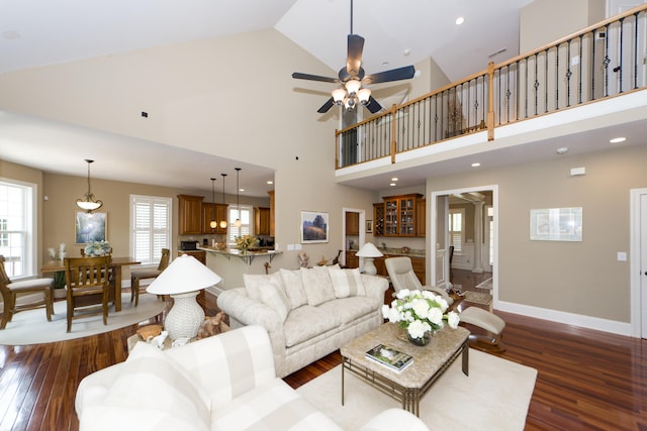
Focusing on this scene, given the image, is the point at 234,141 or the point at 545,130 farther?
the point at 234,141

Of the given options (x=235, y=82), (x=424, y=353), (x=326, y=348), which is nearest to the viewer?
(x=424, y=353)

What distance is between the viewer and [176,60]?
12.0ft

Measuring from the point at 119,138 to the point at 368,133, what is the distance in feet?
16.2

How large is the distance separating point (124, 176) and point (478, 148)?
7.41 m

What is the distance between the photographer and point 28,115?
2.68m

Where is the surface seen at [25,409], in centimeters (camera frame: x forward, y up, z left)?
(204, -160, 245)

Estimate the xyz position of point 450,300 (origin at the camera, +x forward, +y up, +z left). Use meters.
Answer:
(3.64, -1.24, -1.86)

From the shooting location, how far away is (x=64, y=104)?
285cm

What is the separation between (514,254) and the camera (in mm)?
4508

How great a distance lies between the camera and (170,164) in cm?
473

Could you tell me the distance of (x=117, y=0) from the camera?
7.11 ft

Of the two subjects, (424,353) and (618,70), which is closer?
(424,353)

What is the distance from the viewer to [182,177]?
6.02 m

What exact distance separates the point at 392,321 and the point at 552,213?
3.81 meters

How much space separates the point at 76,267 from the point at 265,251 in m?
2.79

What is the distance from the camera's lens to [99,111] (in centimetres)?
308

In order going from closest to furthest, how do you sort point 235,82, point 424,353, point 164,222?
1. point 424,353
2. point 235,82
3. point 164,222

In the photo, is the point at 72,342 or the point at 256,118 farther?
the point at 256,118

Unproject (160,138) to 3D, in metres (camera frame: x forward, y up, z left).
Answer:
(3.56, 1.10, 2.34)

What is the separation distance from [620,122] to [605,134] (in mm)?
364

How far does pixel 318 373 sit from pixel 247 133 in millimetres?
4009

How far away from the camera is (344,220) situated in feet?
21.2
